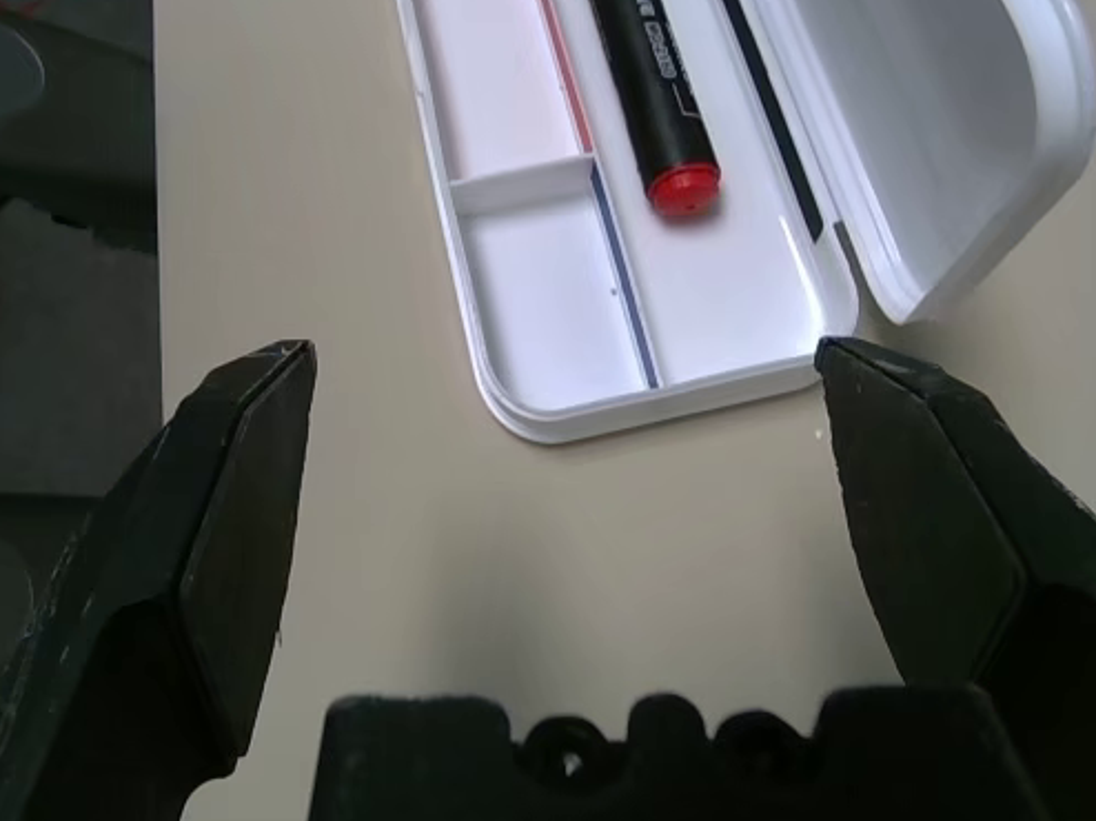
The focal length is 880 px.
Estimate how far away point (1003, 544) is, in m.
0.078
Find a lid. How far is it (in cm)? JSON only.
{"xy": [908, 5], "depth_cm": 14.9}
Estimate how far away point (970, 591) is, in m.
0.083
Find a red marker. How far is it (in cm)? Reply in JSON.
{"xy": [673, 149], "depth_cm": 21.0}
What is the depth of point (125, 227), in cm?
45.8
